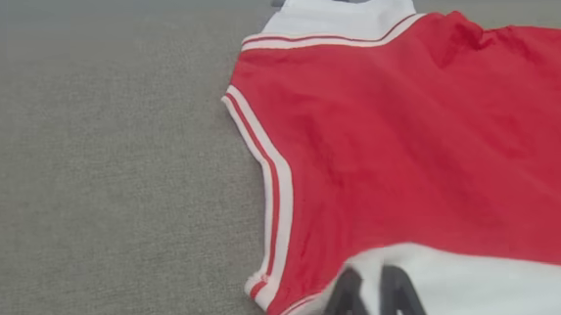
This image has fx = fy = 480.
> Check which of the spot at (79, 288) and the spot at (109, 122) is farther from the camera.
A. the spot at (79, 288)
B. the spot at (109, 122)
B. the spot at (109, 122)
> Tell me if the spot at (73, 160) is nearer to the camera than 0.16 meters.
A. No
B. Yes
A. No
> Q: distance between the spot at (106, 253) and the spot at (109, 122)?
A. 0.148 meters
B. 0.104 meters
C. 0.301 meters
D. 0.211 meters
B. 0.104 meters
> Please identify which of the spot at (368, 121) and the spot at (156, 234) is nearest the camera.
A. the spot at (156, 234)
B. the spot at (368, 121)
A. the spot at (156, 234)
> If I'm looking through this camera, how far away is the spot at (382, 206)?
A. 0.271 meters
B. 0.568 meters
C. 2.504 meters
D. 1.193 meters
A. 0.271 meters
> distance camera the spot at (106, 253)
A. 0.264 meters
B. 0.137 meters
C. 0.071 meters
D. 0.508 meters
A. 0.264 meters
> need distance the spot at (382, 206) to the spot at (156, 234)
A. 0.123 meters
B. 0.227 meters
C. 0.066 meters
A. 0.123 meters
